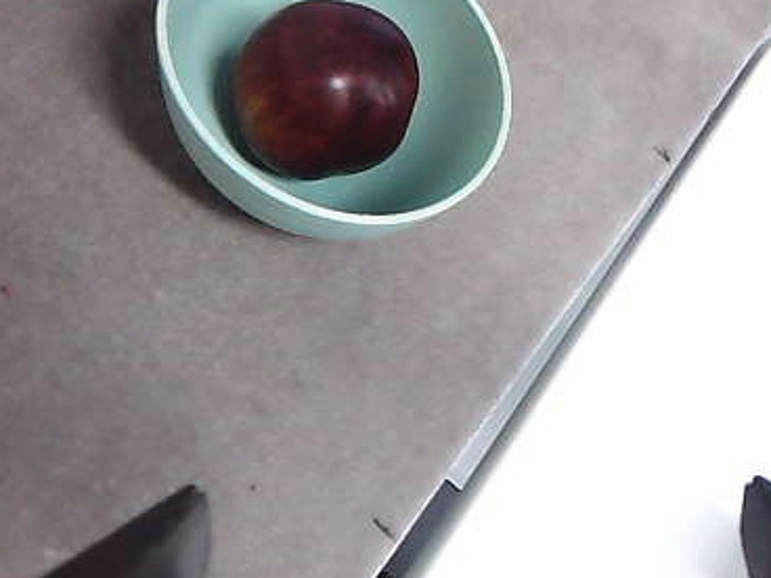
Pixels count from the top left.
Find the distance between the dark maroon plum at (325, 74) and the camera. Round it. It's roughly 12 inches from the lens.
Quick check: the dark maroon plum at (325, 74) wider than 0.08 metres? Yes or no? no
